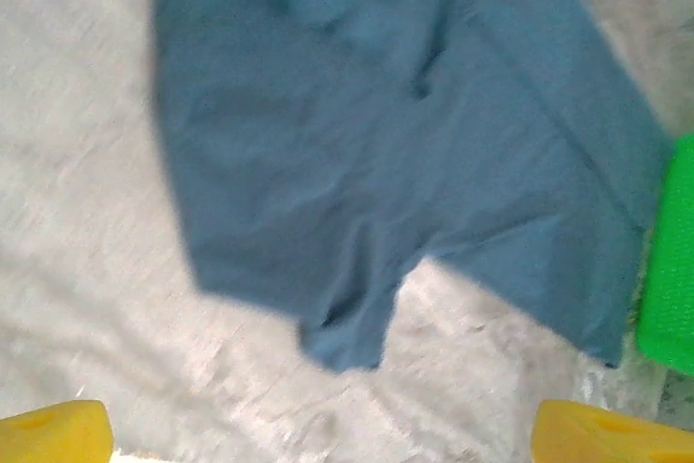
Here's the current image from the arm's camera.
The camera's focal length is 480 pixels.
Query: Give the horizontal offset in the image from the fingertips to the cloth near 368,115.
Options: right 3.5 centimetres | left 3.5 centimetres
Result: right 3.5 centimetres
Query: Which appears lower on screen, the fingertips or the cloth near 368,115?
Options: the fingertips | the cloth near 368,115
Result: the fingertips
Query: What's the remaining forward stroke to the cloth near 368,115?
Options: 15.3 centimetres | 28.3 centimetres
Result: 28.3 centimetres
